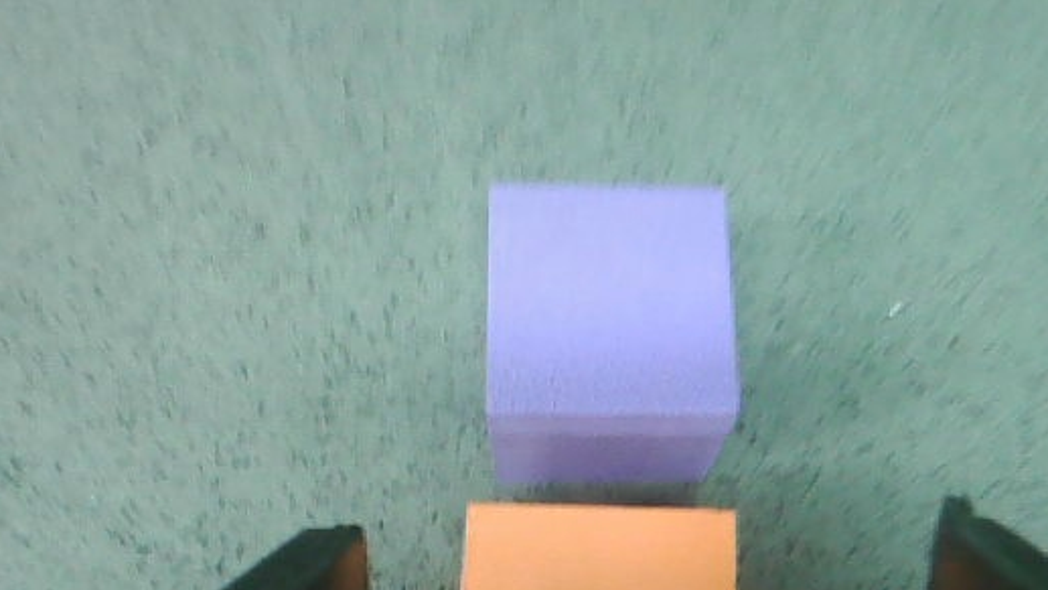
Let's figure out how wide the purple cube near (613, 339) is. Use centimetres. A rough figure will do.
6cm

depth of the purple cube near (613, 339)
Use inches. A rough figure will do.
9in

